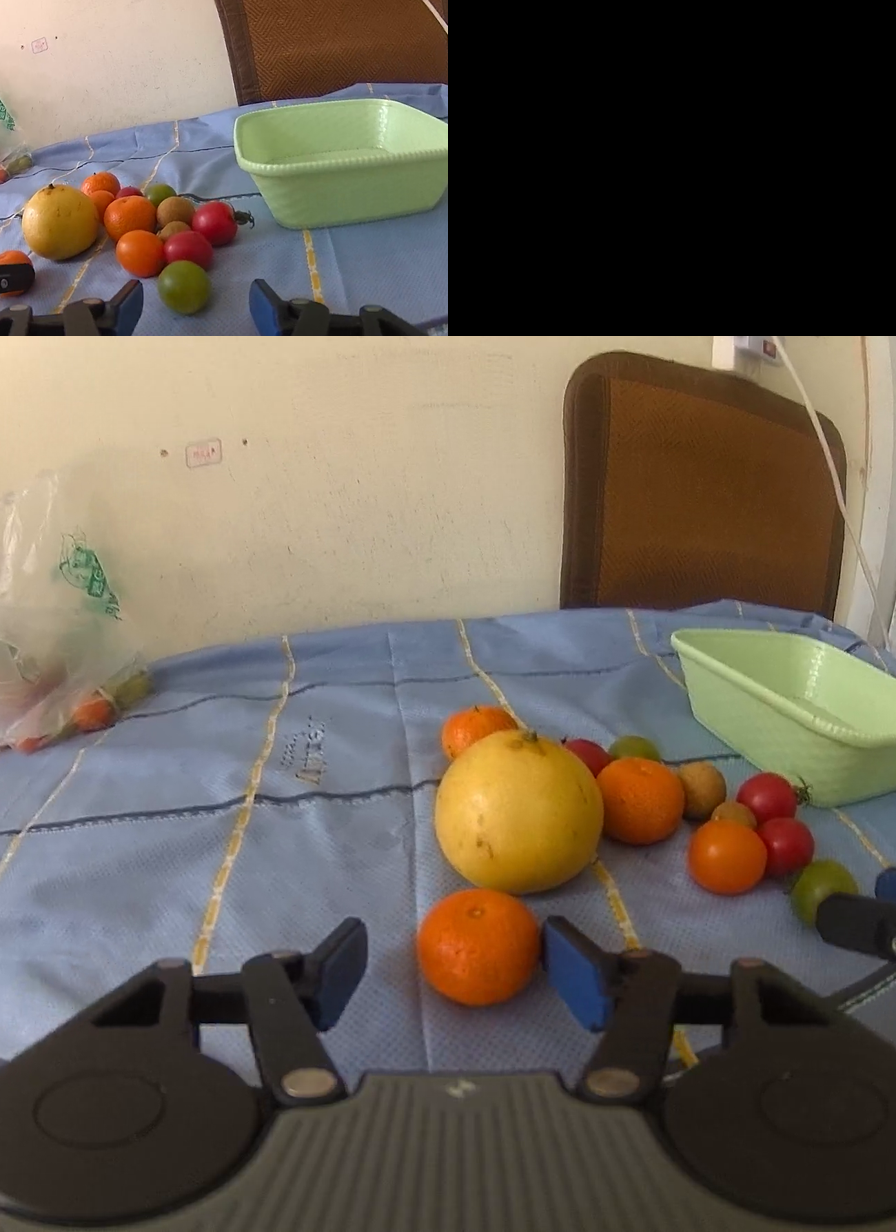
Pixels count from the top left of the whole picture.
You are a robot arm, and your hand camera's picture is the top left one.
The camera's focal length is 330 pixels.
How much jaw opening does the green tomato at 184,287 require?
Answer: 2.9cm
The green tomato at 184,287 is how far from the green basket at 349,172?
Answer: 11.4cm
